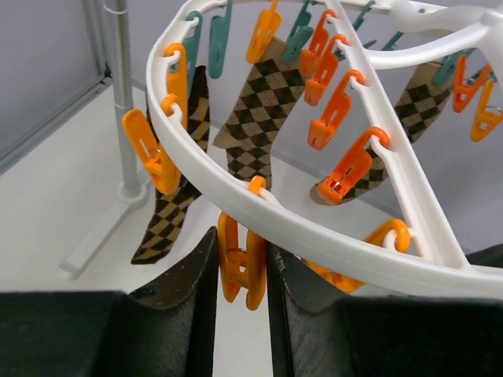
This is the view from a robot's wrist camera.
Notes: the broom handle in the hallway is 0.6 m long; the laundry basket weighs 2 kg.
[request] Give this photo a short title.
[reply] Robot gripper at a clip hanger
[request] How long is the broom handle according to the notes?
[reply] The broom handle is 0.6 m long.
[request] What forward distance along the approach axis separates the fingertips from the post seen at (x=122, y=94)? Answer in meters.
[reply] approx. 0.254 m
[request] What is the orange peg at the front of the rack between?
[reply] The two black gripper fingers
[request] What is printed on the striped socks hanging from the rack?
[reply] The socks hanging there have a checkered pattern, not stripes.
